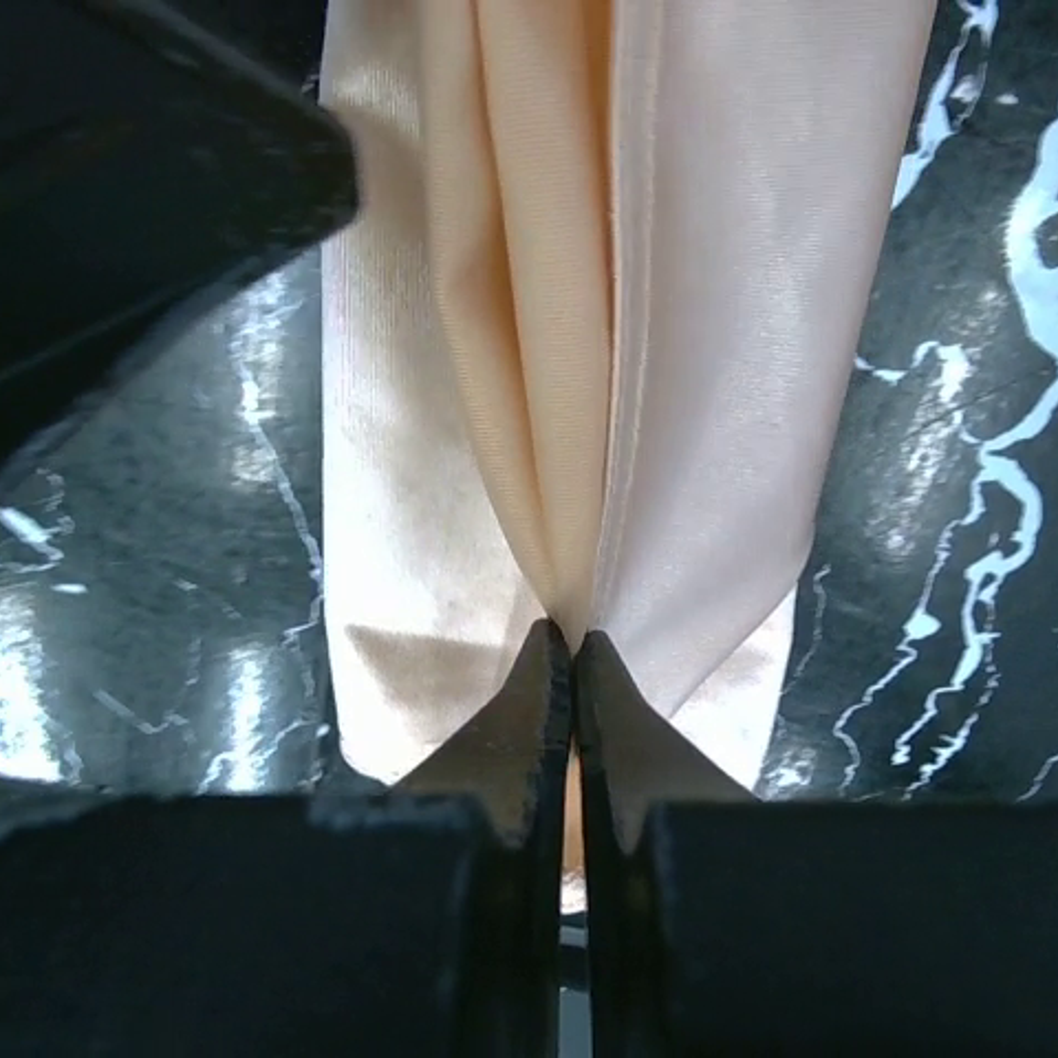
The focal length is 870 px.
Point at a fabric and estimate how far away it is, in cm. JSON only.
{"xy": [598, 285], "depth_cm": 12.5}
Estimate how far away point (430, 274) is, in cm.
14.5
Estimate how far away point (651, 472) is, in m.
0.141
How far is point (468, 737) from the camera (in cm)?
9.6
